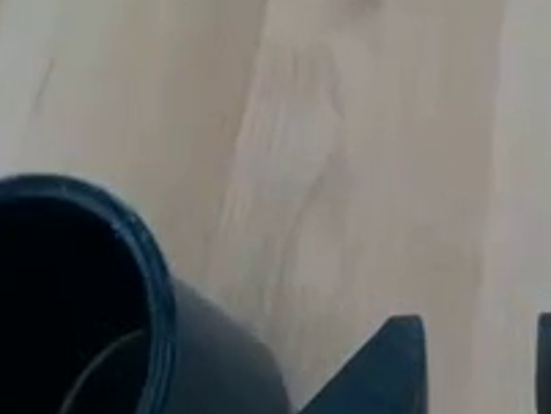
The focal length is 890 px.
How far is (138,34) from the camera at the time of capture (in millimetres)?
378

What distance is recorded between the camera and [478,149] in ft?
0.953

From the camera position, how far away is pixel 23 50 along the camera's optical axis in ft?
1.314

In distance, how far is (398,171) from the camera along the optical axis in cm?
29.9

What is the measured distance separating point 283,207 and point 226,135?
42mm

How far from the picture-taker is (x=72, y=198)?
22.8 centimetres

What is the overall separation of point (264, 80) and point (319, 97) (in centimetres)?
2.5

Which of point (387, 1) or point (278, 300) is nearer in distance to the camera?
point (278, 300)

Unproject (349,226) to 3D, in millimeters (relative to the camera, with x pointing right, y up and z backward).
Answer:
(26, -6, -298)

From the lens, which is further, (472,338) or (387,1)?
(387,1)

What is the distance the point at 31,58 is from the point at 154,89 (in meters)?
0.069

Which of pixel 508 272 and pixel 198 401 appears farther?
pixel 508 272

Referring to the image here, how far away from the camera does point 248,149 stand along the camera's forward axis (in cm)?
32.9

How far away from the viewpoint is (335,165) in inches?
12.23

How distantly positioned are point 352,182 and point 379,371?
0.220 meters

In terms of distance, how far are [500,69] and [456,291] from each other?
0.272 ft

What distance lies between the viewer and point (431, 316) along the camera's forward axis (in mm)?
270

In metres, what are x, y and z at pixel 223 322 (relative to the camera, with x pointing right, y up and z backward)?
(-0.014, -0.032, -0.252)

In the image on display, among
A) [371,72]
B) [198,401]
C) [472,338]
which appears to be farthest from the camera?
[371,72]

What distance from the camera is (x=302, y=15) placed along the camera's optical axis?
13.70 inches

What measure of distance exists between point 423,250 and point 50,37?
205mm

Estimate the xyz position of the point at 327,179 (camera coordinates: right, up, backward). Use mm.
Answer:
(19, 10, -309)

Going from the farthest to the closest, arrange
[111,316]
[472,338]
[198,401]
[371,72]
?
[371,72] > [111,316] > [472,338] > [198,401]
